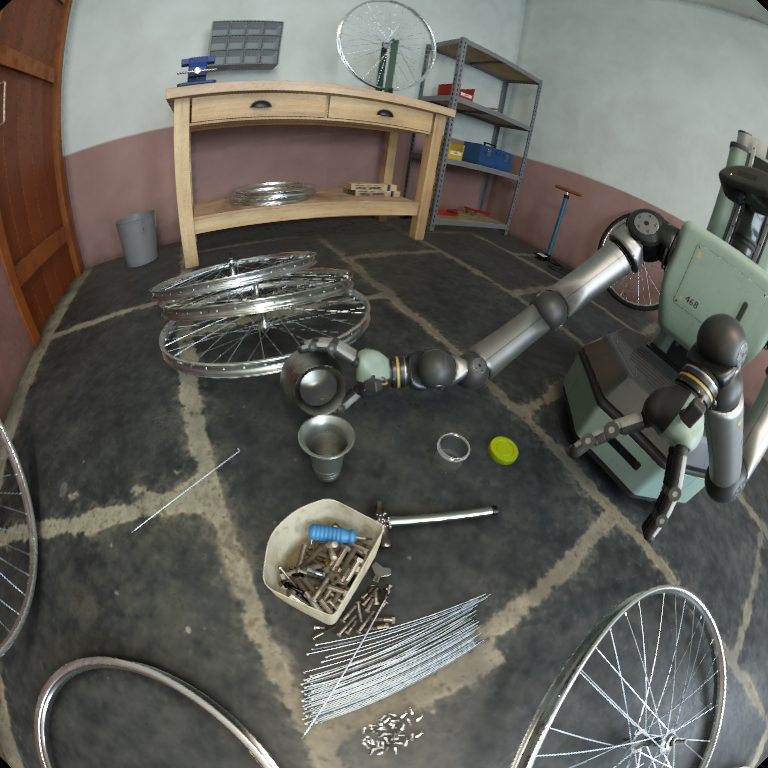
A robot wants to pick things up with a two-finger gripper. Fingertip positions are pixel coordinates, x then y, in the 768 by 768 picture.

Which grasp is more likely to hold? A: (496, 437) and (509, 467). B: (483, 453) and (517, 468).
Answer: A

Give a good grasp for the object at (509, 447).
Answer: [[486, 442], [518, 462]]

